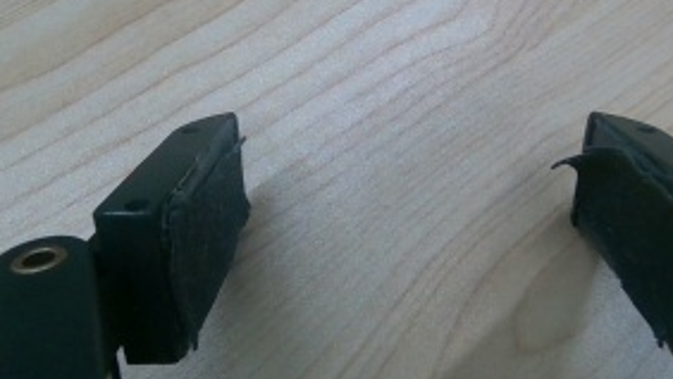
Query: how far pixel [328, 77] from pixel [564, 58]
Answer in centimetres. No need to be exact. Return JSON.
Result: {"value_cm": 6}
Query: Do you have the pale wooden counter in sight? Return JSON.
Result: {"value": true}
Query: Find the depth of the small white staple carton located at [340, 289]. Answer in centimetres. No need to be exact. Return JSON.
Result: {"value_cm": null}
